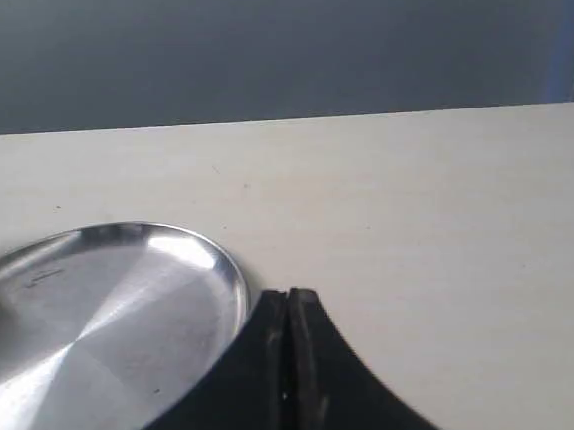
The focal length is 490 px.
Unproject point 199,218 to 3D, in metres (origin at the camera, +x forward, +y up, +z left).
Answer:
(0.483, -0.003, 0.085)

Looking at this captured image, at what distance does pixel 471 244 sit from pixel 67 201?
0.41 metres

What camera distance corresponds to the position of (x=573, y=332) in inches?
13.38

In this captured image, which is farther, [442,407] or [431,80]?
[431,80]

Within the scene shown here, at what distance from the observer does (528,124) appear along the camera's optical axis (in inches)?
23.32

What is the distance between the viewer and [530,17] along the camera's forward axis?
0.77 meters

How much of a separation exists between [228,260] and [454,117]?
379 mm

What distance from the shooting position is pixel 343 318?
365 mm

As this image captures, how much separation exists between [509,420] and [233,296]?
0.20 metres

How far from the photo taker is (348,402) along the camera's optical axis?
0.07m

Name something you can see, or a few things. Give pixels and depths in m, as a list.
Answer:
- steel plate (93,314): 0.384 m

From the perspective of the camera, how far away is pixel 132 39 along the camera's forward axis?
2.736ft

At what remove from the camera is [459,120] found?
0.61m

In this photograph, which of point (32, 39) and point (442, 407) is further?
point (32, 39)

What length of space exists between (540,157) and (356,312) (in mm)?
304

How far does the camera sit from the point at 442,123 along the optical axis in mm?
612

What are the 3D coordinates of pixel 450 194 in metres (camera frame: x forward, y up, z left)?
(0.484, 0.020, -0.162)

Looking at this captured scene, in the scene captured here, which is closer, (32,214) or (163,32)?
(32,214)
